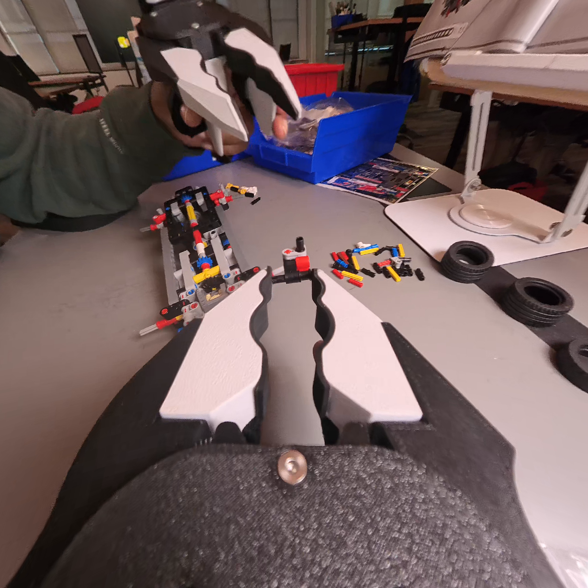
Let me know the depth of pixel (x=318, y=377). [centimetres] It's roughly 8.5 centimetres from the lens.
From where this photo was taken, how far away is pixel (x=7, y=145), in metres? It's roughly 0.286 metres from the lens.
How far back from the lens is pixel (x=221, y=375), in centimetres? It's roughly 7.3 centimetres from the lens.
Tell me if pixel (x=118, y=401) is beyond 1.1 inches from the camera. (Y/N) Y
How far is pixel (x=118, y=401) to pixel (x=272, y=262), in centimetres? About 24.0 centimetres.
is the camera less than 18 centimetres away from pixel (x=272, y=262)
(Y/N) N
